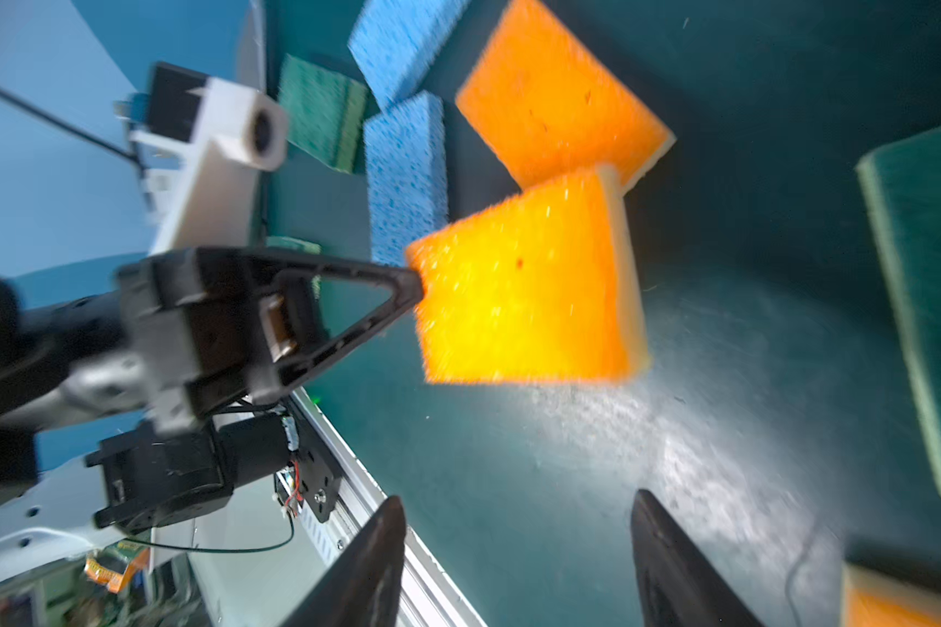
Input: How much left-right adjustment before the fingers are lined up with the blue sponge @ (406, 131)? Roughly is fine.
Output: 8 cm left.
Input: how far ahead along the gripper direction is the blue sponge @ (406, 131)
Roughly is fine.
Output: 24 cm.
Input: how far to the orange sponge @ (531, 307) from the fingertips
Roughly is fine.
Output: 8 cm.
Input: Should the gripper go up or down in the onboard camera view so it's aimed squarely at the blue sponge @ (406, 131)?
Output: Up.
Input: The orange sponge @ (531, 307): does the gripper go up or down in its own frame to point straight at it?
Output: Up.
